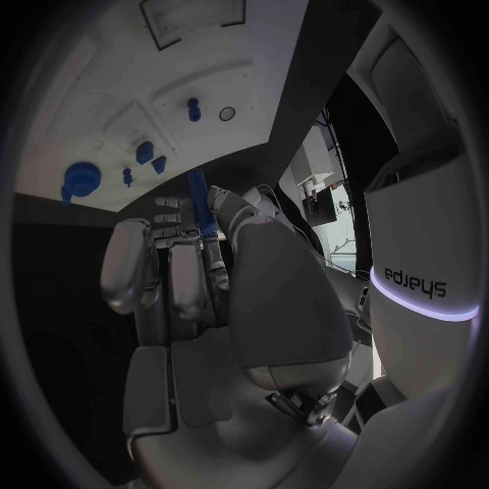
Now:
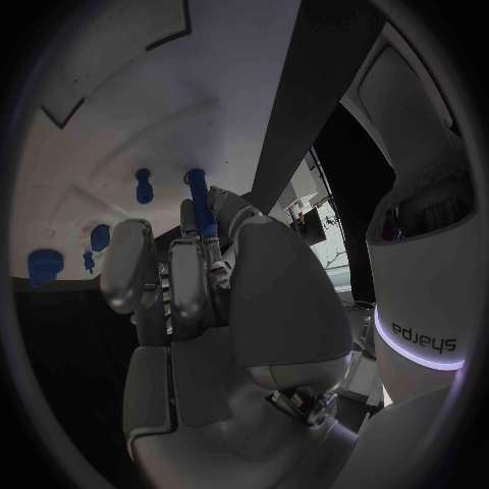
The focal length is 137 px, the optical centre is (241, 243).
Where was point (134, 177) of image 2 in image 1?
[186, 104]
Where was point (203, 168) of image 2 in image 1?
[234, 109]
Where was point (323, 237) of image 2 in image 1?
[334, 219]
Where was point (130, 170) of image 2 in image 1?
[185, 97]
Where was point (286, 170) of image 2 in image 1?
[300, 129]
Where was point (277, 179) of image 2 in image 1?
[292, 137]
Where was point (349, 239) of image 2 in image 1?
[359, 222]
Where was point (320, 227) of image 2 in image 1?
[332, 209]
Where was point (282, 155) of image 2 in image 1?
[296, 113]
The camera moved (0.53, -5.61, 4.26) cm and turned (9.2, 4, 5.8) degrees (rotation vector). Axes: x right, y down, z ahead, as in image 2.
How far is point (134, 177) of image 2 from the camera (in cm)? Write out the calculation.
Same point in image 1: (186, 104)
Lens distortion: too large to triangulate
Estimated depth ~ 8.9 cm
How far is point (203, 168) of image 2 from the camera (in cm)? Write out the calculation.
Same point in image 1: (234, 109)
Lens distortion: too large to triangulate
Estimated depth ~ 12.8 cm
